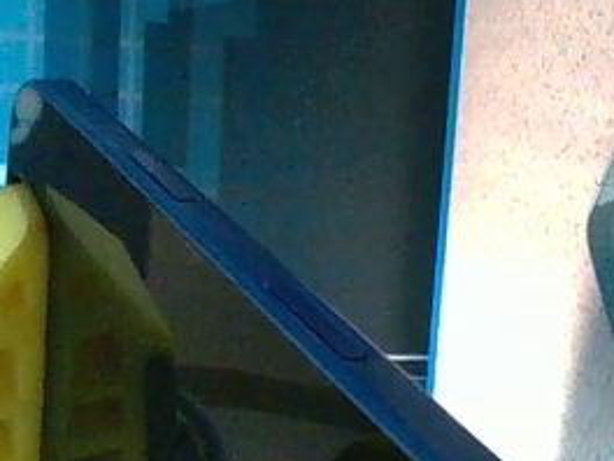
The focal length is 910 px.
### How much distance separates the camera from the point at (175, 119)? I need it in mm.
Roughly 711 millimetres.

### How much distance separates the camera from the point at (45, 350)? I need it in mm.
Roughly 169 millimetres.

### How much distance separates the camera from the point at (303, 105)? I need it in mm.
Roughly 714 millimetres.

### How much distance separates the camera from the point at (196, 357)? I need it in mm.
Roughly 126 millimetres.

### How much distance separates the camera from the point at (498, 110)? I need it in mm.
Roughly 539 millimetres.

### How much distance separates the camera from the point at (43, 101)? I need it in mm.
Roughly 158 millimetres.

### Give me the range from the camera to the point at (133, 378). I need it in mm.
Roughly 147 millimetres.

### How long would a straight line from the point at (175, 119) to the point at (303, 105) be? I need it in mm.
Roughly 97 millimetres.

